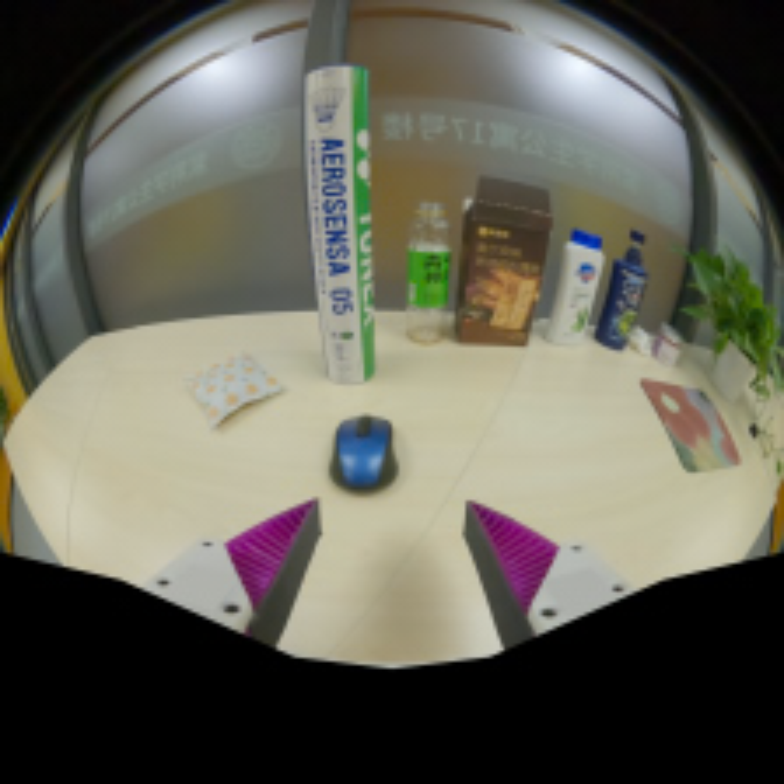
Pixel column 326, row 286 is 132 millimetres above the table.
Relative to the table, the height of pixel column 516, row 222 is 199 millimetres.
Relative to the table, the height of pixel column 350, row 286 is 132 millimetres.
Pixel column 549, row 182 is 282 millimetres above the table.
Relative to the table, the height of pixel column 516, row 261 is 141 millimetres.
